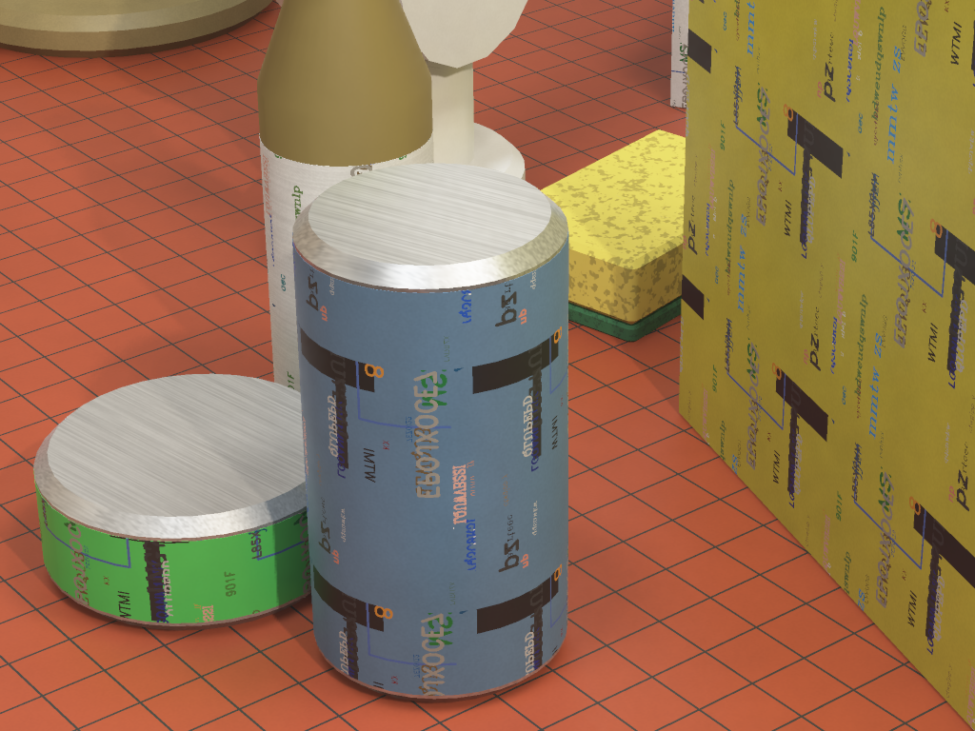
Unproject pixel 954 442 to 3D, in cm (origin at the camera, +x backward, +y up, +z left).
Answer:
(-61.4, -1.8, -11.1)

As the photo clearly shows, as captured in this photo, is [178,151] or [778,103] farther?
[178,151]

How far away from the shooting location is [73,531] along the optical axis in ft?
2.194

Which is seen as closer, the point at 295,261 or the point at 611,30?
the point at 295,261

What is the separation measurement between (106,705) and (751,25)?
0.243 m

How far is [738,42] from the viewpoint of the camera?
0.686 meters

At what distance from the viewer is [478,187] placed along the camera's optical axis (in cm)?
62.5

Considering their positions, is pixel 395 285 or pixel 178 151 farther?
pixel 178 151

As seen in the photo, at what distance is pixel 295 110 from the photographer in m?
0.703

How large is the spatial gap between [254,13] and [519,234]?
48.8 centimetres

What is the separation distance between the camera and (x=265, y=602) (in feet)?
2.209

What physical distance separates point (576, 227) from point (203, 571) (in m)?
0.214

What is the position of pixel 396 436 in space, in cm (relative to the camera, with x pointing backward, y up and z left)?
(-60.6, -1.7, 2.1)

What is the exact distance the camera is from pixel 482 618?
0.631 m

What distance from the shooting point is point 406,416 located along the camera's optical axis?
23.72 inches

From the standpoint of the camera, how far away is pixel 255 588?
67.0 centimetres

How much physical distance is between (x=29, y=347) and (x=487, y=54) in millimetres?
173
